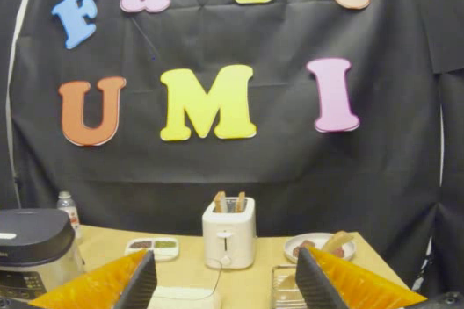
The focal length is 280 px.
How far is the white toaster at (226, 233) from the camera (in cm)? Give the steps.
Physical size ≈ 13.0 cm
Endpoints: (203, 233), (256, 233)
Size in the image = 256 - 203 = 53 px
Depth = focal length * physical size / size in the image = 280 * 13.0 / 53 = 68.7 cm
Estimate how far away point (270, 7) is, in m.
1.033
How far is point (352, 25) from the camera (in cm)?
97.2
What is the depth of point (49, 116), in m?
1.070
